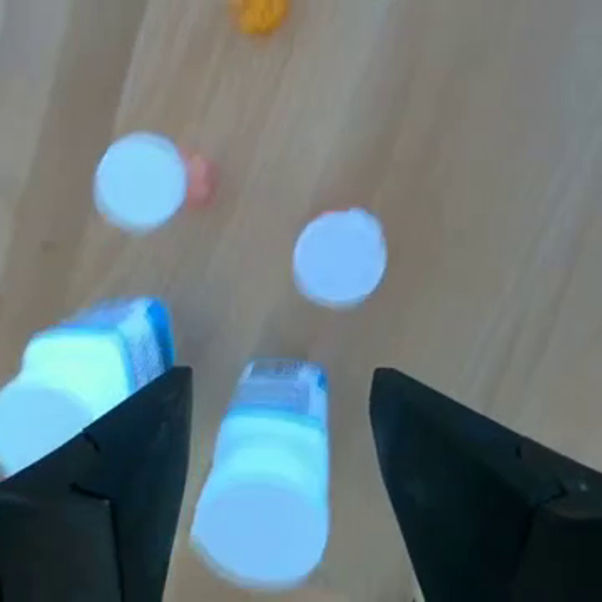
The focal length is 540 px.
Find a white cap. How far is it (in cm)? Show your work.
Pixel: (340, 248)
Edges: (340, 211), (340, 306)
Size in the image = 306 - 211 = 95 px
Real size ≈ 2.8 cm
Distance from the camera = focal length · real size / size in the image = 540 · 2.8 / 95 = 15.9 cm
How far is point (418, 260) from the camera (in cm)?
21.6
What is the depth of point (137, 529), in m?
0.072
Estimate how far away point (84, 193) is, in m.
0.277
